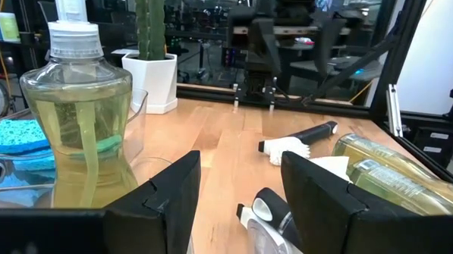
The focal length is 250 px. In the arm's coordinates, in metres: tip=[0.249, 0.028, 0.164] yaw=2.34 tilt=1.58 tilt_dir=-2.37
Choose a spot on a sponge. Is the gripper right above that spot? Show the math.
Sponge: pixel (16, 136)
Where the gripper would land: below the picture
Error right in the picture ≈ -0.265 m
Error up in the picture ≈ 0.189 m
Picture right, in the arm's axes = (cos(yaw), sin(yaw)) = (cos(2.34), sin(2.34)) = (-0.696, 0.718)
Picture up, in the arm's axes = (-sin(yaw), cos(yaw)) = (-0.718, -0.696)
Move = error right * picture right + error up * picture up = -0.265 * (-0.696, 0.718) + 0.189 * (-0.718, -0.696) = (0.049, -0.322) m
New position = tip + move = (0.249, 0.028) + (0.049, -0.322) = (0.298, -0.294) m
Length of the move = sqrt(0.049^2 + (-0.322)^2) = 0.326 m
Lined up (within 0.02 m)? 0.326 >= 0.02, so no
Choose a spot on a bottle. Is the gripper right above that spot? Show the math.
Bottle: pixel (77, 90)
Where the gripper would land: below the picture
Error right in the picture ≈ -0.095 m
Error up in the picture ≈ 0.044 m
Picture right, in the arm's axes = (cos(yaw), sin(yaw)) = (cos(2.34), sin(2.34)) = (-0.696, 0.718)
Picture up, in the arm's axes = (-sin(yaw), cos(yaw)) = (-0.718, -0.696)
Move = error right * picture right + error up * picture up = -0.095 * (-0.696, 0.718) + 0.044 * (-0.718, -0.696) = (0.035, -0.099) m
New position = tip + move = (0.249, 0.028) + (0.035, -0.099) = (0.284, -0.071) m
Length of the move = sqrt(0.035^2 + (-0.099)^2) = 0.105 m
Lined up (within 0.02 m)? 0.105 >= 0.02, so no
